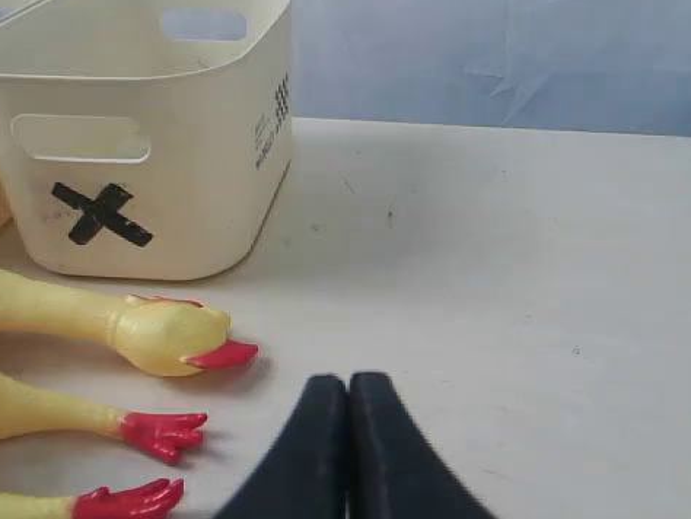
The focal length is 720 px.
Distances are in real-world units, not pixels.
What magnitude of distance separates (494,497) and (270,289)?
0.661 feet

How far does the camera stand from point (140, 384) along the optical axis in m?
0.40

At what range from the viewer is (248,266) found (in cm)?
49.3

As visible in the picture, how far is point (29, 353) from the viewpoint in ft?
1.39

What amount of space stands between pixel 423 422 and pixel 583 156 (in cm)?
34.8

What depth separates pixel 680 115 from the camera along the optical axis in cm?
75.6

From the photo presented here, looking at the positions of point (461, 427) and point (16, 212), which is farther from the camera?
point (16, 212)

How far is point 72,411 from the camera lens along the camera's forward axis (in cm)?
36.0

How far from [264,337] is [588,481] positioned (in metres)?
0.19

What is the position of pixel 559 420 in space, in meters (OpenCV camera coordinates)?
(0.108, 0.081, 0.368)

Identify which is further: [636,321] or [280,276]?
[280,276]

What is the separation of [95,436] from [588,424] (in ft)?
0.81

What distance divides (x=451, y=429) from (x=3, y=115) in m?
0.30

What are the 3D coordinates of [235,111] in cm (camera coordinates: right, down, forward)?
(-6.6, -8.9, 42.8)

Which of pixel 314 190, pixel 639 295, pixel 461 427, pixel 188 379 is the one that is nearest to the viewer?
pixel 461 427

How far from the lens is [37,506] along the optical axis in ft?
1.03

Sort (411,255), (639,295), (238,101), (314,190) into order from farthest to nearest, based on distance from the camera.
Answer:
(314,190) > (411,255) > (639,295) > (238,101)

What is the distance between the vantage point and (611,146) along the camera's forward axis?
63.7 centimetres

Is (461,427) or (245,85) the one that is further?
(245,85)

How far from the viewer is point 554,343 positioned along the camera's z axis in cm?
41.7

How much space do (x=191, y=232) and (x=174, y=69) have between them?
249 mm

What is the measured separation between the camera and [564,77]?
76.3cm

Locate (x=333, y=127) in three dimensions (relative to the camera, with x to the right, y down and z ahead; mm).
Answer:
(-12, -128, 690)
